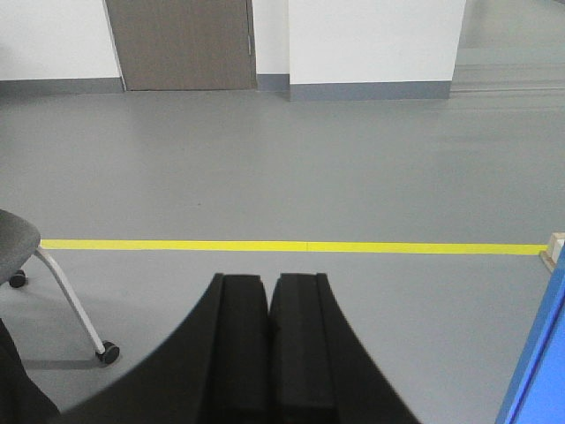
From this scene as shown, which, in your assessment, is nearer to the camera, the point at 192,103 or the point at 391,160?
the point at 391,160

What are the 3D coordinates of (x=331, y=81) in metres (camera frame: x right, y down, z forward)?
(0.365, -0.670, 2.634)

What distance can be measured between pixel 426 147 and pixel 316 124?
611mm

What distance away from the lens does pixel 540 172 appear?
186.1 cm

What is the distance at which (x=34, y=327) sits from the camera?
1.273m

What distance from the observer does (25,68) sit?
297.5cm

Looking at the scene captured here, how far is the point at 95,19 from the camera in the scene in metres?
2.785

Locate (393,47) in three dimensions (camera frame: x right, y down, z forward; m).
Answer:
(0.702, -0.834, 2.509)

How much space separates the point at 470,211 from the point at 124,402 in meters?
1.760

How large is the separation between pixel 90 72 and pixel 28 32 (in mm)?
438

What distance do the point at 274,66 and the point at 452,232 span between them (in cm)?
173.4

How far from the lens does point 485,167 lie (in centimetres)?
192.6

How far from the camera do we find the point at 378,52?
8.300 feet

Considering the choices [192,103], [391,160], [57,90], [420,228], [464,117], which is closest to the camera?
[420,228]

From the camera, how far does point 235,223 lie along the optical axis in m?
1.657

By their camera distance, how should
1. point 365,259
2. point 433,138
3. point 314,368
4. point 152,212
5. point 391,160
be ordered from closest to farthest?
point 314,368
point 365,259
point 152,212
point 391,160
point 433,138

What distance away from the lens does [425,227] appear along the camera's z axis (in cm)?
158.3

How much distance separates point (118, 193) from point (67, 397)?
97.3cm

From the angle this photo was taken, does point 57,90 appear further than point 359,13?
Yes

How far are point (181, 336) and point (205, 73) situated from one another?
117.37 inches

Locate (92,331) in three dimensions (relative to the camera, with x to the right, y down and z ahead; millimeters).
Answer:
(-449, 350, 1099)

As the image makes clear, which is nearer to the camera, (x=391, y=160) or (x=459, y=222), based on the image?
(x=459, y=222)

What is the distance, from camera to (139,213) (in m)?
1.750
